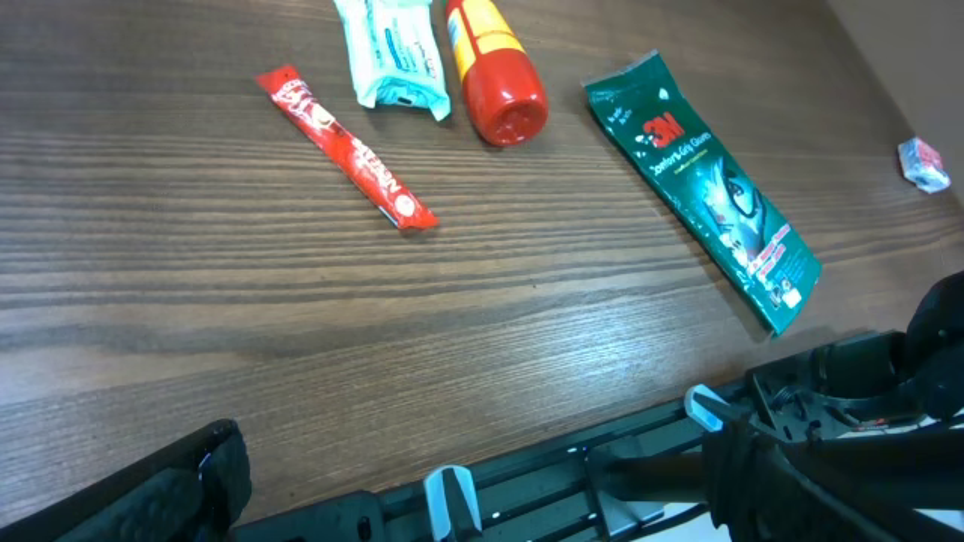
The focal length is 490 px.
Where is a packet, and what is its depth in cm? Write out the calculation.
Pixel: (648, 118)
Opposite edges: (616, 72), (801, 310)
Apparent size = sqrt((801 - 616)^2 + (310 - 72)^2) = 301 px
Physical size ≈ 28.9 cm
Depth = focal length * physical size / apparent size = 490 * 28.9 / 301 = 47.0 cm
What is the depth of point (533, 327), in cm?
35.1
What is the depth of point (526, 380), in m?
0.333
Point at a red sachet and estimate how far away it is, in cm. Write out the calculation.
Pixel: (410, 216)
Opposite edges: (272, 72), (420, 228)
Apparent size = sqrt((420 - 272)^2 + (228 - 72)^2) = 215 px
Physical size ≈ 14.8 cm
Depth = focal length * physical size / apparent size = 490 * 14.8 / 215 = 33.7 cm
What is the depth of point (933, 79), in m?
0.728
